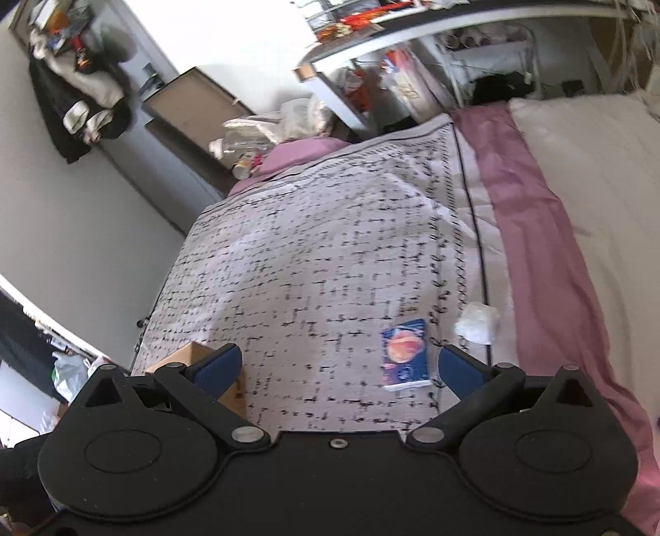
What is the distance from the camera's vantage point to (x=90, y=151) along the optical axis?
1.19 m

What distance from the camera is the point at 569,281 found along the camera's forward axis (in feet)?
0.83

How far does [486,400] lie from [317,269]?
1.341 ft

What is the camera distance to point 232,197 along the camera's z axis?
0.83m

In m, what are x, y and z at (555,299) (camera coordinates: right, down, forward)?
(0.221, 0.028, 0.258)

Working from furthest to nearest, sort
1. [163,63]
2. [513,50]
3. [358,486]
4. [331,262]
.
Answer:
1. [163,63]
2. [513,50]
3. [331,262]
4. [358,486]

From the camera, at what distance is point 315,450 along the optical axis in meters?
0.05

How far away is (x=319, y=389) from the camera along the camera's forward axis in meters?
0.35

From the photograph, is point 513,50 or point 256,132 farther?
point 256,132

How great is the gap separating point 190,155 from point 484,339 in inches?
37.77

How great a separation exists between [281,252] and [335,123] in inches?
20.39

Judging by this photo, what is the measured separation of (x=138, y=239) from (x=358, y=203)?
155.0 centimetres

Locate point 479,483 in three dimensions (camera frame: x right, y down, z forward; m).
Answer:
(0.024, 0.036, 0.040)

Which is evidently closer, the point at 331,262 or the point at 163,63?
the point at 331,262

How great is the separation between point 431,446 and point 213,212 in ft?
2.90

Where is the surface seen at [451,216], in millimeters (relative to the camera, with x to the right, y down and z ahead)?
(160, -80, 415)

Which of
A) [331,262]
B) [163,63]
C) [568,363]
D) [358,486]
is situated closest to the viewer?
[358,486]

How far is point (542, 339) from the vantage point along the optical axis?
0.820ft

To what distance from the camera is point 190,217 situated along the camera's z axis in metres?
1.68

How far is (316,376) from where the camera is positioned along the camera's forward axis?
1.192 feet

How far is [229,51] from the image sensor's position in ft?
2.89

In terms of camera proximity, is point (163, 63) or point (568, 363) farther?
point (163, 63)

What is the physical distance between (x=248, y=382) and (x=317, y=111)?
0.72m
